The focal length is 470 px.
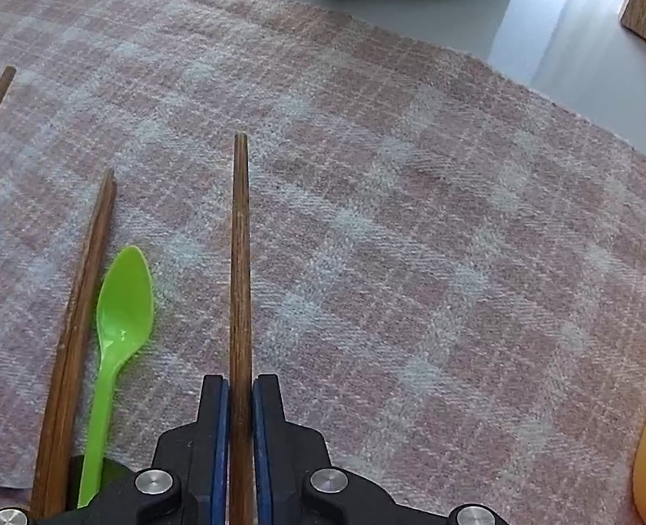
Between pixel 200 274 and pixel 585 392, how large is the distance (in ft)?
0.497

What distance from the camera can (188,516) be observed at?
0.070 m

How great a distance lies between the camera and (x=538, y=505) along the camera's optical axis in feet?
0.453

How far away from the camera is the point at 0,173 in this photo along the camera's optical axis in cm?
18.4

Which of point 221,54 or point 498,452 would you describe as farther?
point 221,54

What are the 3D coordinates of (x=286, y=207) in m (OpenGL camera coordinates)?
(-0.013, 0.021, -0.178)

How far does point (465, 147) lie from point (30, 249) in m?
0.188

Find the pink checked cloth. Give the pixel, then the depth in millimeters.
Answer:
[403,233], 175 millimeters

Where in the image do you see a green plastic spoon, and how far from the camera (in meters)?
[119, 340], 0.154 meters

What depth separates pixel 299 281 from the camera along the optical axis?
0.547ft

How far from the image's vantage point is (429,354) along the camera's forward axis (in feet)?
0.518

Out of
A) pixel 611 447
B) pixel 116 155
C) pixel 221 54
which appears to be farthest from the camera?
pixel 221 54

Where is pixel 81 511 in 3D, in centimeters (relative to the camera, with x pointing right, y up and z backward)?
(-4.1, -4.5, -6.8)

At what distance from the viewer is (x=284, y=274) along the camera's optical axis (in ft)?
0.551

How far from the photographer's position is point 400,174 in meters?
0.184

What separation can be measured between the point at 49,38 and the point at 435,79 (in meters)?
0.216

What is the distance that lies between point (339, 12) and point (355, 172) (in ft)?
0.336

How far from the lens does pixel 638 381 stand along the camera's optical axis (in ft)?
0.506

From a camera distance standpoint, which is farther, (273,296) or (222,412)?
(273,296)
